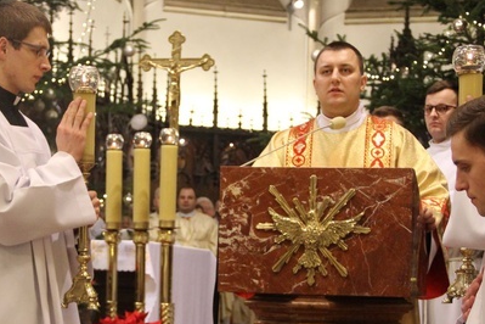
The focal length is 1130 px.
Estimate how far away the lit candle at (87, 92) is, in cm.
398.2
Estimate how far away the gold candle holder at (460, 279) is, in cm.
363.1
